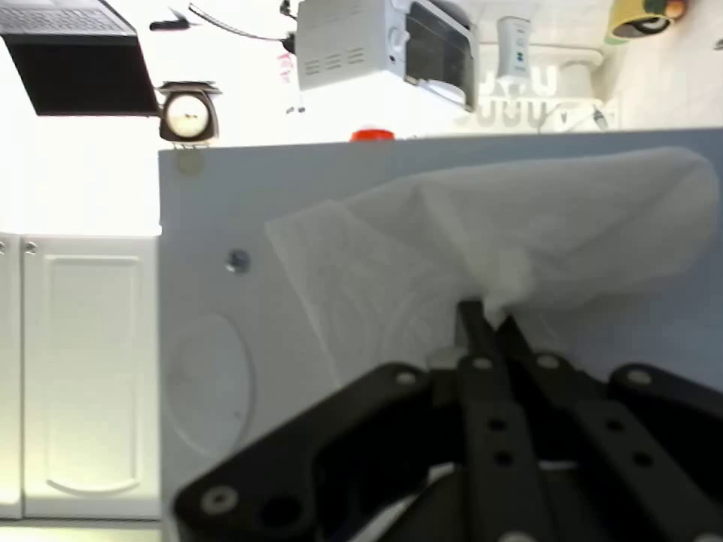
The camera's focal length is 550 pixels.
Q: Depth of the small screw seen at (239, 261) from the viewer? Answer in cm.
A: 20.3 cm
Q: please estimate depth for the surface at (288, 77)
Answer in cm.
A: 165.5 cm
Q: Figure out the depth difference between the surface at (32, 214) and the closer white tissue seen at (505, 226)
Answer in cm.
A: 183.1 cm
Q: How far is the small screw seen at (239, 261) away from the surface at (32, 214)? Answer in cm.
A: 211.5 cm
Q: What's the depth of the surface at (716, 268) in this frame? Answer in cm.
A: 17.6 cm
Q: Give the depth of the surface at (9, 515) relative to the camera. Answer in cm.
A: 155.8 cm
